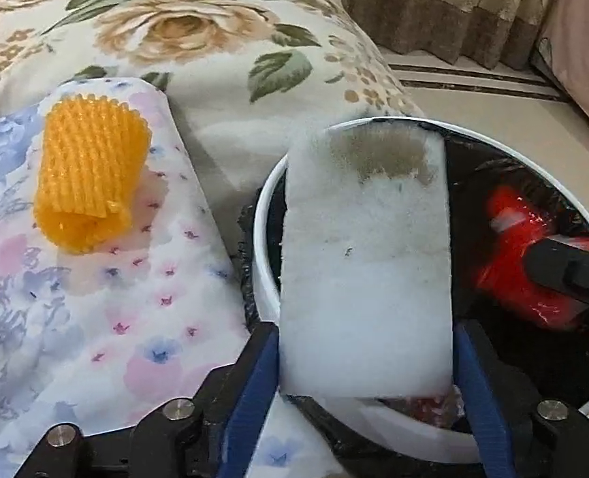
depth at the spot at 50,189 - 18.3 cm
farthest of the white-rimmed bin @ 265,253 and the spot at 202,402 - the white-rimmed bin @ 265,253
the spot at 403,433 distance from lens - 13.3 cm
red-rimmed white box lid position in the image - not visible
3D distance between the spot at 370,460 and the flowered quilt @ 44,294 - 17.5 cm
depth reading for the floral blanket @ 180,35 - 36.3 cm
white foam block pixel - 364,267
